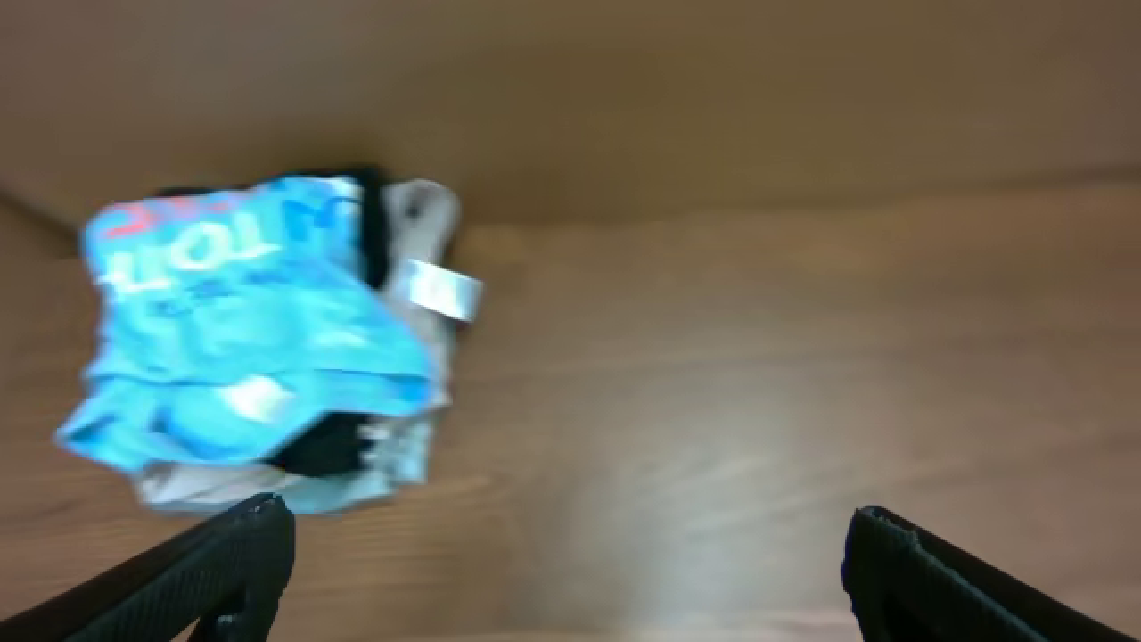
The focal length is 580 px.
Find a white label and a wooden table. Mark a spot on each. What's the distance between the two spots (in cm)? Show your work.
White label: at (437, 284), depth ≈ 48.9 cm
Wooden table: at (767, 393), depth ≈ 51.5 cm
Difference across the image ≈ 30.3 cm
Depth difference = 51.5 − 48.9 = 2.6 cm
Distance = √(difference across the image² + depth difference²) = √(30.3² + 2.6²) = 30.4 cm
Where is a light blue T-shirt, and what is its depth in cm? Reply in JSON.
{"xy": [250, 330], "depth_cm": 39.6}
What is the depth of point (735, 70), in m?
0.413
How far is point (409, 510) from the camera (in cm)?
48.7
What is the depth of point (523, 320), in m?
0.555
